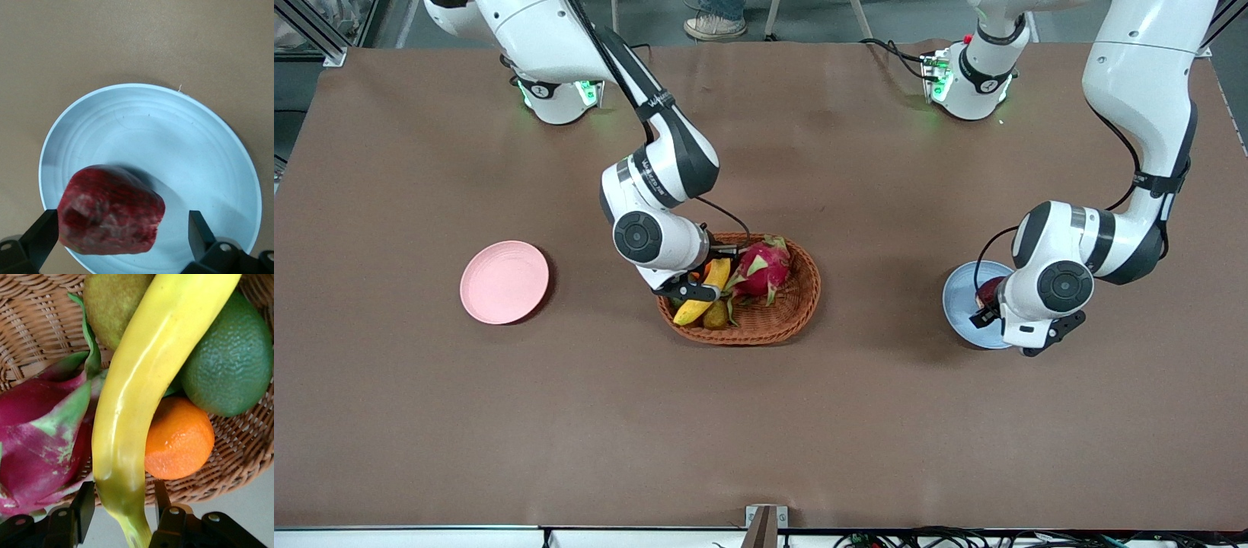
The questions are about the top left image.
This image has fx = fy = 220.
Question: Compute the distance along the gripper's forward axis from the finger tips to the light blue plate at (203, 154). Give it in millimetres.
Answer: Roughly 23 millimetres ahead of the tips.

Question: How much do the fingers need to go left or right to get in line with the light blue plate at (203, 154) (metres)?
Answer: Roughly 0.065 metres right.

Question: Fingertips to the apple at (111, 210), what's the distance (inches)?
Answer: 1.0 inches, roughly.

